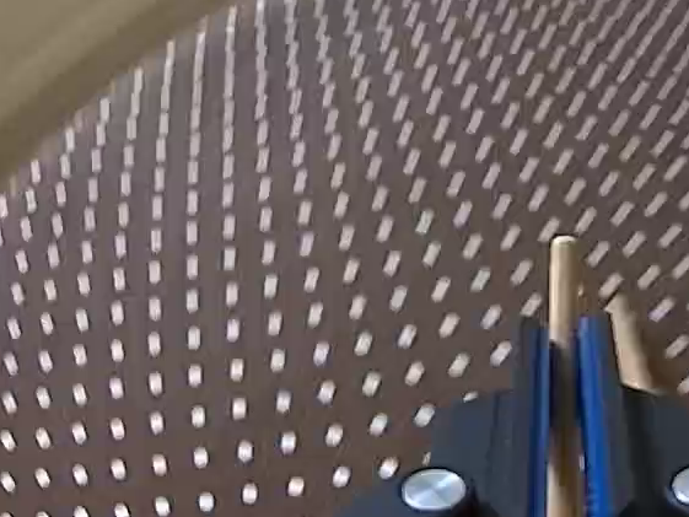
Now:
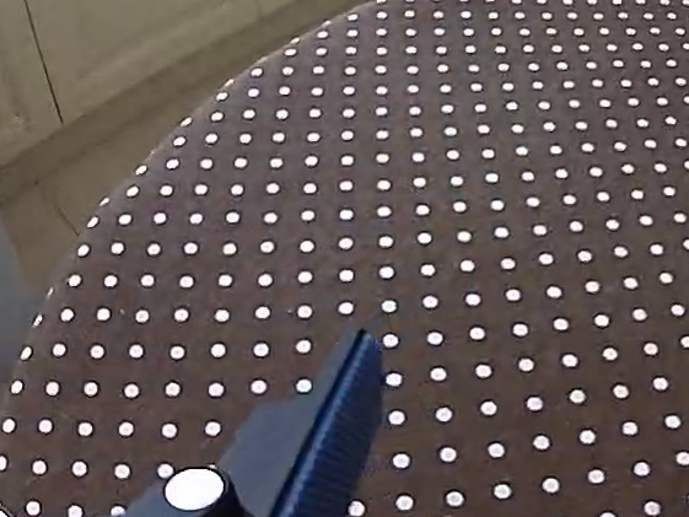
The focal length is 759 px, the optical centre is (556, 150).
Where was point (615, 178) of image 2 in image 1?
[428, 266]
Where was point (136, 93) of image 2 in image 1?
[60, 84]
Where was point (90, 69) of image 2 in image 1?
[9, 69]
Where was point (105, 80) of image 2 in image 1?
[26, 77]
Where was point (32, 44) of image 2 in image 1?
out of view
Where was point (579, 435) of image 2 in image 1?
out of view
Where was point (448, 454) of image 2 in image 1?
out of view
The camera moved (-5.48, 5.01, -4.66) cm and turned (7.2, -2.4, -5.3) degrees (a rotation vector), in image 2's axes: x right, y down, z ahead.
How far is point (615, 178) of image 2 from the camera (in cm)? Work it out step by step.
Same point in image 1: (428, 266)
Lens distortion: small
Without the rotation = (428, 266) rotated by (-7.2, 2.4, 5.3) degrees = (443, 354)
Parallax in y = 354 - 178 = 176 px
Pixels from centre = 354 - 150 = 204 px
Depth = (focal length × move down - pixels from centre × move ahead) / parallax = (759 × 5.01 - 204 × (-4.66)) / 176 = (3802.59 - (-950.64)) / 176 = 4753.23 / 176 = 27.0 cm
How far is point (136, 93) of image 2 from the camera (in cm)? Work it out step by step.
Same point in image 1: (60, 84)
Lens distortion: too large to triangulate
Depth by eye ≈ 115.1 cm
